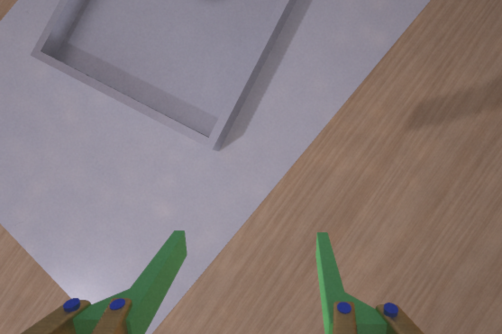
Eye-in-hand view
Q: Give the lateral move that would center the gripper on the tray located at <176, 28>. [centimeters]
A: 7.8 cm left
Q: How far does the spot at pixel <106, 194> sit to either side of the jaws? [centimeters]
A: 13.3 cm left
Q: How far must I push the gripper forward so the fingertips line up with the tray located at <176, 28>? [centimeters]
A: approx. 14.7 cm
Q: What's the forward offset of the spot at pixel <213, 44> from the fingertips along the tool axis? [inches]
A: approx. 5.5 in
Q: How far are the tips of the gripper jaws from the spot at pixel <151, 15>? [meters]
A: approx. 0.219 m
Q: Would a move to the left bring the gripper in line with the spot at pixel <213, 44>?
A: yes
